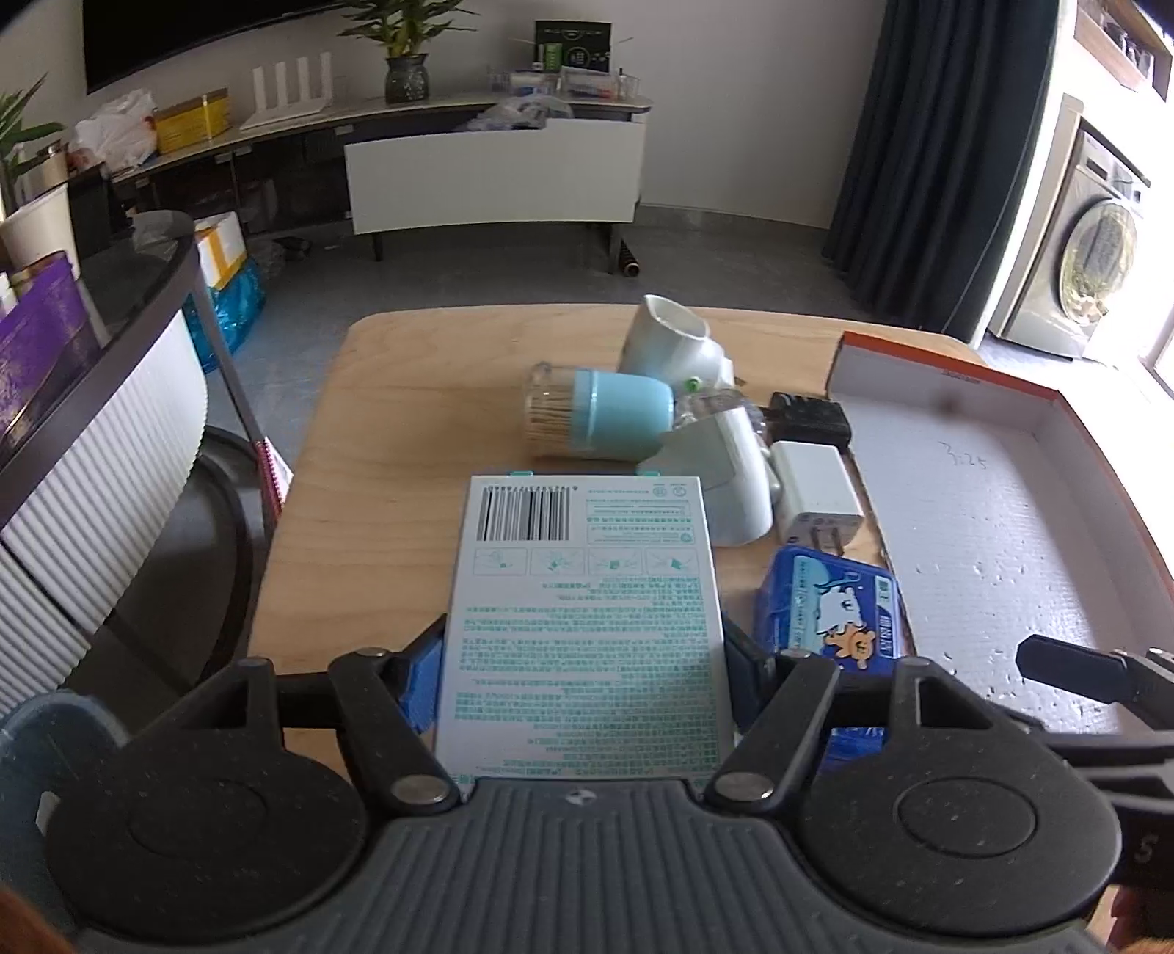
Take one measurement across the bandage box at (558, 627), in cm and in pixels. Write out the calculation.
Real size: about 6.5 cm
Opposite edges: (445, 633), (720, 619)
Size in pixels = sqrt((720 - 445)^2 + (633 - 619)^2) = 275 px
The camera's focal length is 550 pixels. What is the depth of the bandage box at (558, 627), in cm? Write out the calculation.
Depth = focal length * real size / size in pixels = 550 * 6.5 / 275 = 13.0 cm
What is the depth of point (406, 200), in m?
0.933
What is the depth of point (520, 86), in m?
0.931
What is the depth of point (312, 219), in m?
1.137
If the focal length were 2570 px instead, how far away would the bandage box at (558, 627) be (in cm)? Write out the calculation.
Depth = focal length * real size / size in pixels = 2570 * 6.5 / 275 = 60.7 cm
